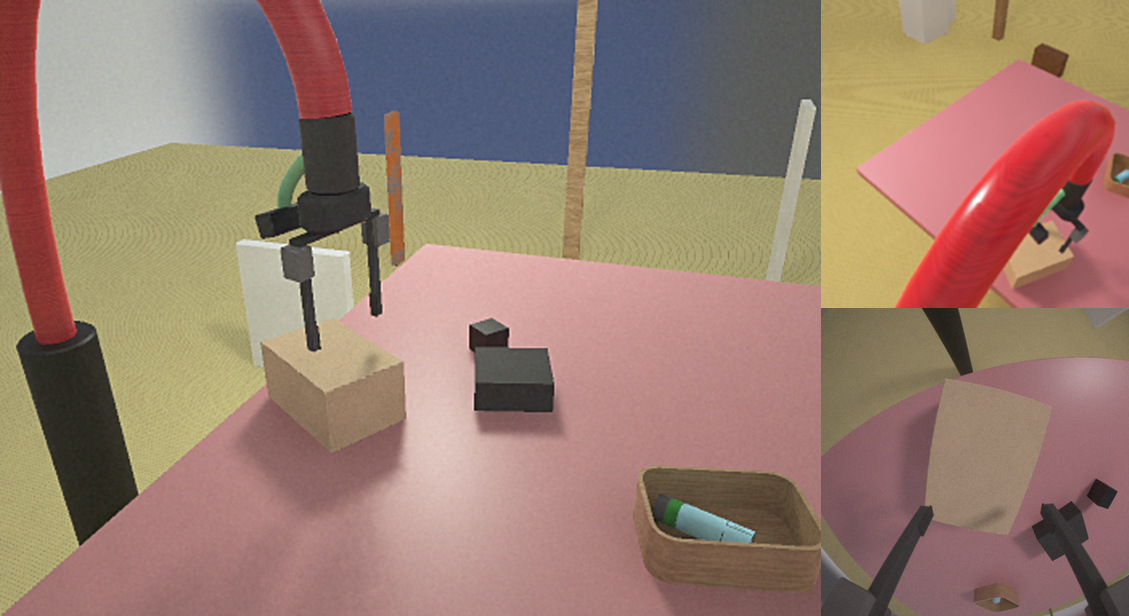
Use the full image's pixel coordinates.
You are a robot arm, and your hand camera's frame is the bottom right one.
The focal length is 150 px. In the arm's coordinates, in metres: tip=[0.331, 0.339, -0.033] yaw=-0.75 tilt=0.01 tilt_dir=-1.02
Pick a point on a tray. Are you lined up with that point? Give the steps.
Tray: pixel (996, 592)
Spot straight below the gripper: (986, 493)
Error right in the picture ≈ 0.020 m
Error up in the picture ≈ -0.285 m
Picture right, in the arm's axes = (cos(yaw), sin(yaw)) = (cos(-0.75), sin(-0.75)) = (0.732, -0.682)
Picture up, in the arm's axes = (-sin(yaw), cos(yaw)) = (0.682, 0.732)
Move = error right × picture right + error up × picture up = 0.020 × (0.732, -0.682) + (-0.285) × (0.682, 0.732) = (-0.180, -0.222) m
New position = tip + move = (0.331, 0.339) + (-0.180, -0.222) = (0.151, 0.117) m
Distance to move = √((-0.180)² + (-0.222)²) = 0.286 m
Lined up (within 0.02 m)? 0.286 ≥ 0.02, so no
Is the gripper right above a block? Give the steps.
Block: pixel (1102, 493)
Spot straight below the gripper: (986, 493)
Error right in the picture ≈ 0.174 m
Error up in the picture ≈ -0.035 m
Picture right, in the arm's axes = (cos(yaw), sin(yaw)) = (cos(-0.75), sin(-0.75)) = (0.732, -0.682)
Picture up, in the arm's axes = (-sin(yaw), cos(yaw)) = (0.682, 0.732)
Move = error right × picture right + error up × picture up = 0.174 × (0.732, -0.682) + (-0.035) × (0.682, 0.732) = (0.103, -0.144) m
New position = tip + move = (0.331, 0.339) + (0.103, -0.144) = (0.434, 0.195) m
Distance to move = √(0.103² + (-0.144)²) = 0.177 m
Lined up (within 0.02 m)? 0.177 ≥ 0.02, so no
